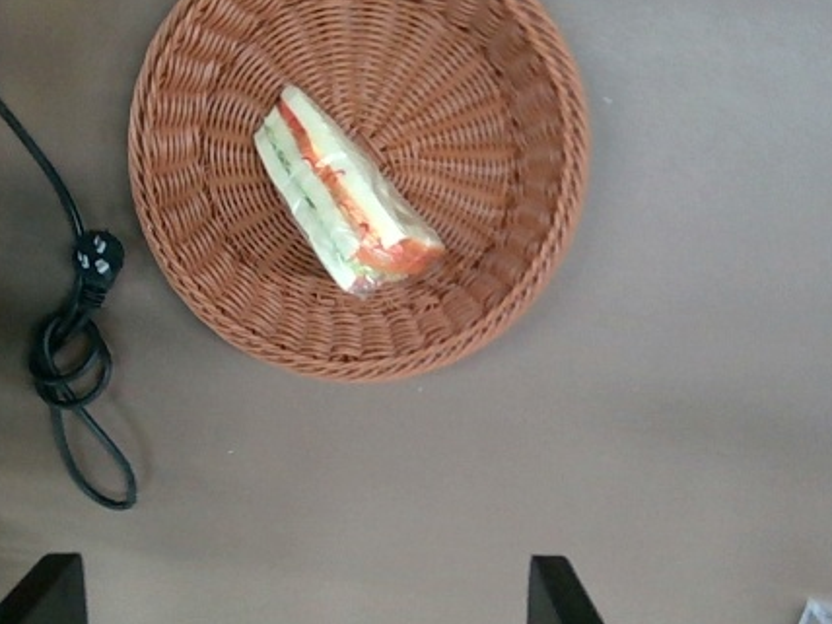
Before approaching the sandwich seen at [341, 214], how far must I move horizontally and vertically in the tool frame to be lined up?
0.002 meters to the left, then 0.069 meters up
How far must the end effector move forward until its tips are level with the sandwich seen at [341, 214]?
0.294 meters
